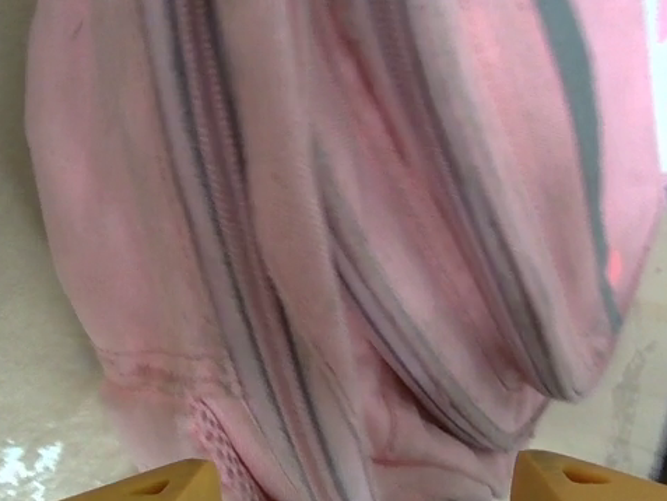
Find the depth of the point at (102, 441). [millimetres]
About 159 mm
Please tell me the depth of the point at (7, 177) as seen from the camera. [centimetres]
About 13.4 cm
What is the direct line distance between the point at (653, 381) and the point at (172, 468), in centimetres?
About 64.4 cm
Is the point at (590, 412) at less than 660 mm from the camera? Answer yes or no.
Yes
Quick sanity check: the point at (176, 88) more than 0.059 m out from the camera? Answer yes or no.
Yes
